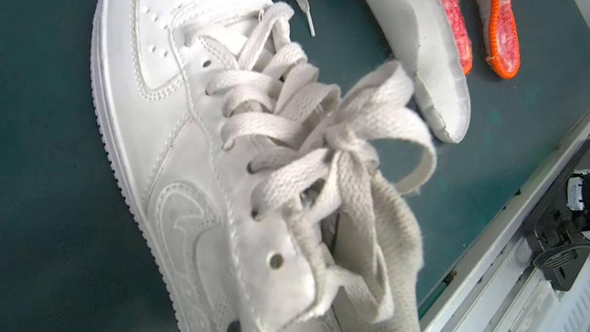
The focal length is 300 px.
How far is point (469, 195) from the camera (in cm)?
27.0
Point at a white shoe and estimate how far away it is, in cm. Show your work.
Pixel: (241, 151)
Endpoints: (138, 222), (417, 116)
Apparent size = √((417 − 138)² + (222 − 116)²) = 298 px
Real size ≈ 11.7 cm
Distance = focal length × real size ÷ apparent size = 300 × 11.7 ÷ 298 = 11.8 cm
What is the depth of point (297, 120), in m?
0.11
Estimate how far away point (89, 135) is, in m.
0.16
